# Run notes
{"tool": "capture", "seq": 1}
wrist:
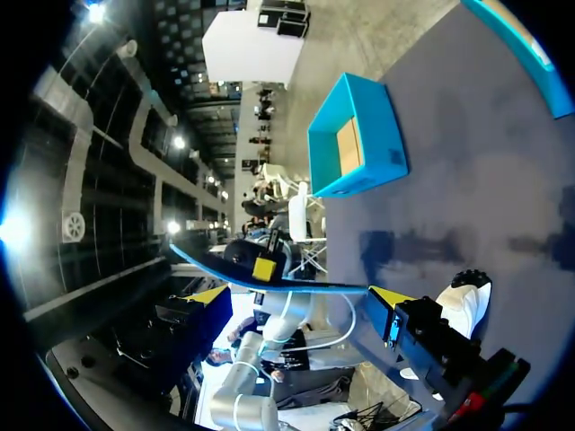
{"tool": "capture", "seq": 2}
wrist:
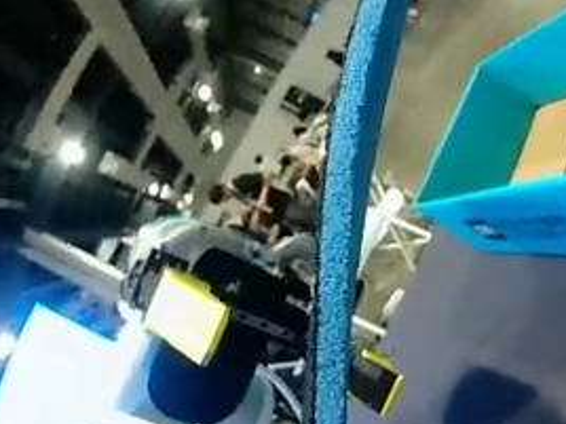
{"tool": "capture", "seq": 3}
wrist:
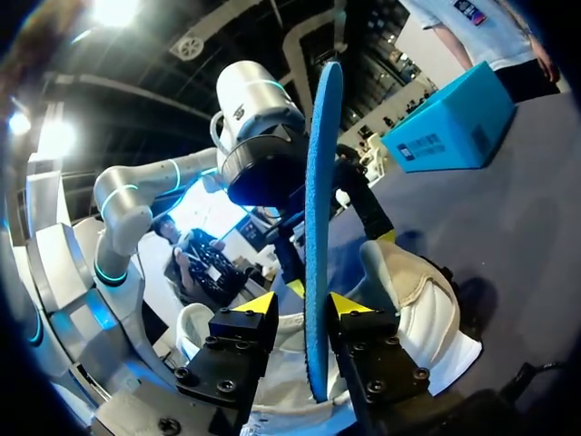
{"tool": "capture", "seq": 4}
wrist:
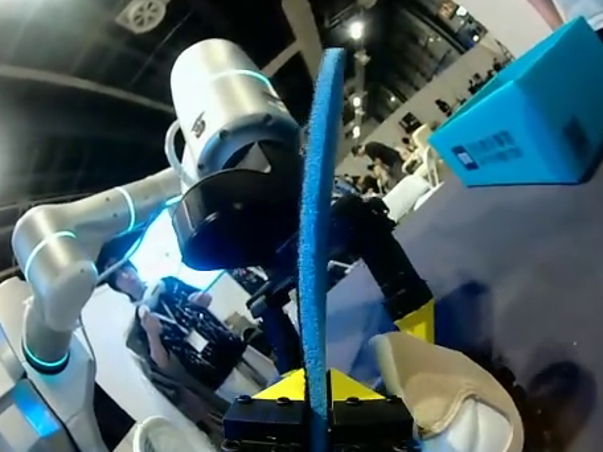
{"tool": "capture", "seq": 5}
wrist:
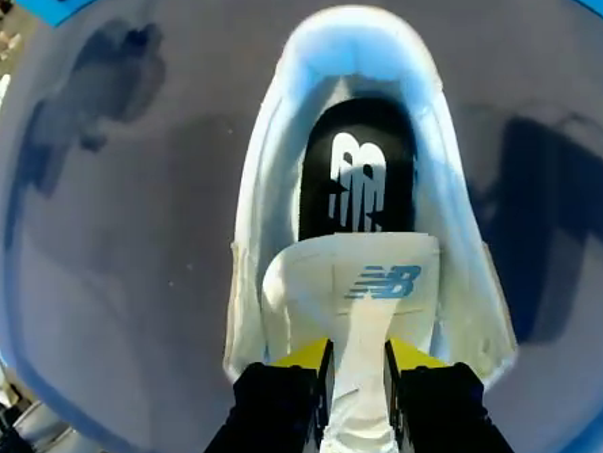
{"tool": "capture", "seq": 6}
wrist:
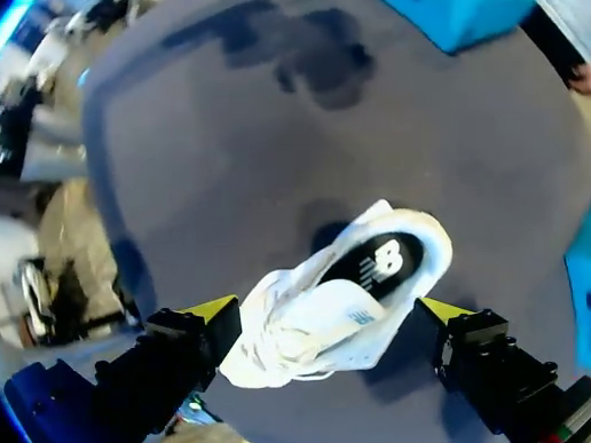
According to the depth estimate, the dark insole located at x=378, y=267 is 0.22 m from the camera.
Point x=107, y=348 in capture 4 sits 2.30 m from the camera.
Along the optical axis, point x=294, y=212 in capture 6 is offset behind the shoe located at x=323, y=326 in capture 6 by 0.10 m.
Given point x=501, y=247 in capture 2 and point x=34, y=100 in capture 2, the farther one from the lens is point x=34, y=100 in capture 2.
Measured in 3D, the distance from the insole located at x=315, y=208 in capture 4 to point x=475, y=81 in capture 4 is 7.77 m.
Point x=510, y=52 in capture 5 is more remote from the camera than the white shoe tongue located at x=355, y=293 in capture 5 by 0.05 m.
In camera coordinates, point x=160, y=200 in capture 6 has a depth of 0.31 m.
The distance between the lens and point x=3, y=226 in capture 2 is 5.77 m.
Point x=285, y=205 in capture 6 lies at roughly 0.28 m from the camera.
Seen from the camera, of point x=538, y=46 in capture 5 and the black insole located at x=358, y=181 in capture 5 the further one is point x=538, y=46 in capture 5.
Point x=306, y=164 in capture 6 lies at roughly 0.28 m from the camera.
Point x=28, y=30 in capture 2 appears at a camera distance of 4.84 m.
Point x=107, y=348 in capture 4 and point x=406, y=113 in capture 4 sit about 7.94 m from each other.
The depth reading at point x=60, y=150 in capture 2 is 6.39 m.
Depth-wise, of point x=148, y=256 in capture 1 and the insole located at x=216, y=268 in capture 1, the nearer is the insole located at x=216, y=268 in capture 1.
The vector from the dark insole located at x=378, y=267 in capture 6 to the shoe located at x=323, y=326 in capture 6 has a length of 0.08 m.
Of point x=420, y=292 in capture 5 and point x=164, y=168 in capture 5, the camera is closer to point x=420, y=292 in capture 5.
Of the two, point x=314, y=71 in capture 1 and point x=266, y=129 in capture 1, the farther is point x=266, y=129 in capture 1.
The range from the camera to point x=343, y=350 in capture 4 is 0.41 m.
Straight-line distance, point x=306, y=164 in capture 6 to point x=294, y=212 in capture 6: 0.06 m.
